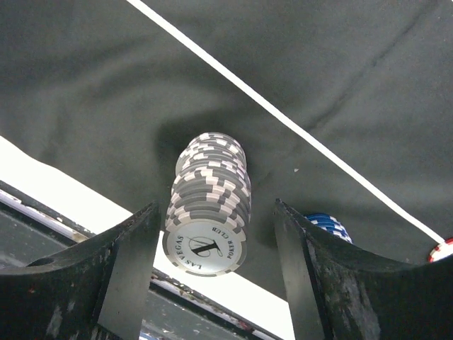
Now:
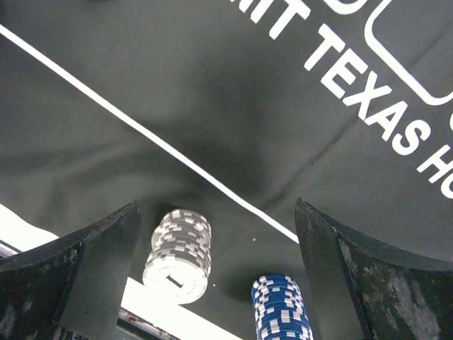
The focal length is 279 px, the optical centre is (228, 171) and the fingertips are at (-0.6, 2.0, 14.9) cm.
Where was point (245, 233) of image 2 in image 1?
[286, 162]
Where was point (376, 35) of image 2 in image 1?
out of view
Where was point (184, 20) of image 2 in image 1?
out of view
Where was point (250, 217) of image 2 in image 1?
[292, 141]
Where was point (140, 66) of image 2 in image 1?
out of view
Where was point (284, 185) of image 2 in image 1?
[336, 97]
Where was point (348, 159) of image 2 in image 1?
[421, 56]
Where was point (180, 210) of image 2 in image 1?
[209, 134]
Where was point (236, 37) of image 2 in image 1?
out of view
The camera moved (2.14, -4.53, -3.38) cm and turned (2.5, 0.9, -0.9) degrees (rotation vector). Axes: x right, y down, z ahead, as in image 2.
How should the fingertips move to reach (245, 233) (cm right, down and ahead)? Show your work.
Same point in image 1: (286, 162)
Lens distortion: small
With the camera's turn undone = (286, 162) rotated by (-2.5, -0.9, 0.9) degrees = (281, 175)
Disparity in y = 175 - 233 = -58 px
Pixels from centre = 175 - 171 = 4 px
Depth = (focal length · move down - pixels from centre · move ahead) / disparity = (279 · (-4.53) - 4 · (-3.38)) / (-58) = (-1263.87 - (-13.52)) / (-58) = -1250.35 / (-58) = 21.6 cm
Right of the camera = (x - centre x) · depth / focal length = (245 - 228) · 21.6 / 279 = 1.3 cm
Down from the camera = (y - centre y) · depth / focal length = (233 - 171) · 21.6 / 279 = 4.8 cm
From the fingertips = (right, down, depth) - fingertips = (1.3, 4.8, 21.6) - (-0.6, 2.0, 14.9) = (1.9, 2.8, 6.7) cm
Between the fingers? no
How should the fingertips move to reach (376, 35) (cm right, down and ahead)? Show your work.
Same point in image 1: out of view, so can't triangulate
Depth ≈ 15.3 cm
Right of the camera ≈ 8.3 cm
Down from the camera ≈ -7.6 cm
From the fingertips = (right, down, depth) - fingertips = (8.3, -7.6, 15.3) - (-0.6, 2.0, 14.9) = (8.9, -9.6, 0.4) cm
Between the fingers? no
